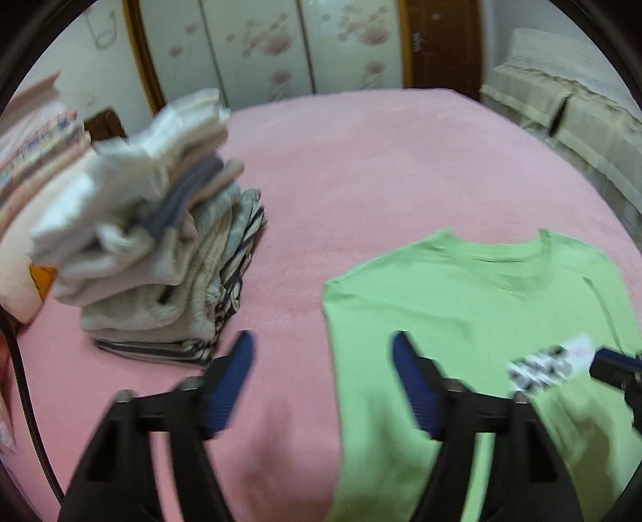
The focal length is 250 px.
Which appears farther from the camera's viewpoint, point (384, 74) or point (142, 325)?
point (384, 74)

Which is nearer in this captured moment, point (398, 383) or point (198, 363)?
point (398, 383)

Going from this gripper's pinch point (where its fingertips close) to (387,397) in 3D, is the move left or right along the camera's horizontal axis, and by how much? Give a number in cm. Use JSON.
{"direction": "right", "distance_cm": 5.2}

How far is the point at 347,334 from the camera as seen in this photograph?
20.2 centimetres

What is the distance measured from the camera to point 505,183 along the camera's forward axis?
12.69 inches

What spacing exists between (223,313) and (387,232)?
0.208 m

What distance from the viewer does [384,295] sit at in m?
0.223

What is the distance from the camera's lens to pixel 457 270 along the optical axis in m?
0.229

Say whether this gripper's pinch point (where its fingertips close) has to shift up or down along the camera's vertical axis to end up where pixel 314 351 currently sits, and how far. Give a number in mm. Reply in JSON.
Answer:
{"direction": "down", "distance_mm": 35}

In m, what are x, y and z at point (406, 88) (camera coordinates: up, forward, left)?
(1.435, 1.439, -0.676)

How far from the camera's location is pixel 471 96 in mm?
1785

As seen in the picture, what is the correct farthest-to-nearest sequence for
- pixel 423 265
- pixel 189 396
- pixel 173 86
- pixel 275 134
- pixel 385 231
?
pixel 173 86
pixel 275 134
pixel 385 231
pixel 423 265
pixel 189 396

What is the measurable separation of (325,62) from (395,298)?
191.8 cm

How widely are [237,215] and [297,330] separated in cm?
15.8

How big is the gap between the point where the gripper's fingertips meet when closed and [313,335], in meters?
0.090

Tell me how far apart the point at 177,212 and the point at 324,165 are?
33.2cm

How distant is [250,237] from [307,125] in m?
0.537

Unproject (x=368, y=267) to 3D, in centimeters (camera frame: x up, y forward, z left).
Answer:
(0.5, 24.7, -5.0)

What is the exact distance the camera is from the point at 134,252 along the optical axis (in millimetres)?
140

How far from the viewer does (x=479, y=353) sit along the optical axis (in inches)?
6.73

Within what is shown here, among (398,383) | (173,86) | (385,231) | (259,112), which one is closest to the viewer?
(398,383)

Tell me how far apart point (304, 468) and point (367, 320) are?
0.136 metres

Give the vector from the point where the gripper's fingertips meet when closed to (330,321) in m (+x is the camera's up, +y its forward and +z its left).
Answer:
(-0.008, 0.081, -0.010)

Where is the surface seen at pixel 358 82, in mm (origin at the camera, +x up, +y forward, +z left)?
(1436, 1444, -295)

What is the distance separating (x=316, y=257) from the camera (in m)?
0.284

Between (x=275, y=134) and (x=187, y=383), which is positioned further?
(x=275, y=134)

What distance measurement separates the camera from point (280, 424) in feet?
0.552
